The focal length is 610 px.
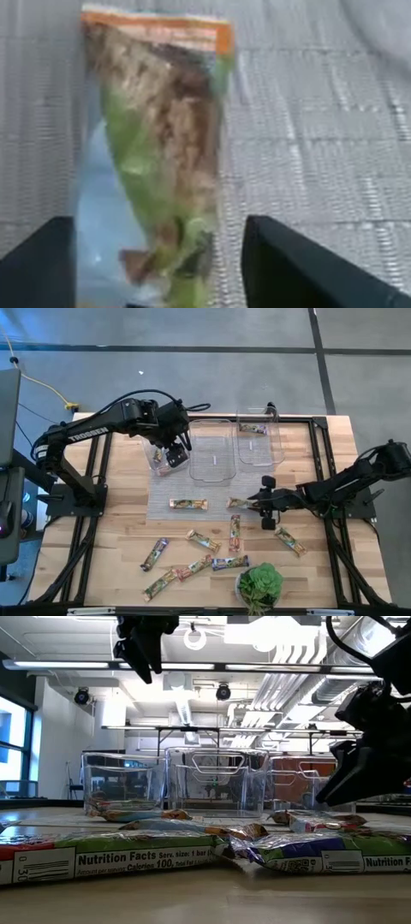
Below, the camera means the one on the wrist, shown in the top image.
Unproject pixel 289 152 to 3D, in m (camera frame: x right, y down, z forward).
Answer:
(0.022, 0.000, 0.170)

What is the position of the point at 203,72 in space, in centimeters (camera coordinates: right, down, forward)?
(-0.1, -2.0, 15.0)

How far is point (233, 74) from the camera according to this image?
0.179 metres

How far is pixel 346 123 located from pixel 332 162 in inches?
0.59

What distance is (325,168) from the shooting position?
170 mm

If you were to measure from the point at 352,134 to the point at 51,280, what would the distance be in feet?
0.386

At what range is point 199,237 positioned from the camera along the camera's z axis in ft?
0.419

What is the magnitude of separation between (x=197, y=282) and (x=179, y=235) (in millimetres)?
10

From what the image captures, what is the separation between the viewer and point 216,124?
0.143 m

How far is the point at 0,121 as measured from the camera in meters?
0.150

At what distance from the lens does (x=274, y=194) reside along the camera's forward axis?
16.2 cm

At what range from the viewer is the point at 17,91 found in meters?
0.156

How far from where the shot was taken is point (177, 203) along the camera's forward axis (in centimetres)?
13.0

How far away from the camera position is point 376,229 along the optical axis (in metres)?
0.164

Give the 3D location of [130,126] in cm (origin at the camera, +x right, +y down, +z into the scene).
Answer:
(-1.7, -0.6, 13.8)
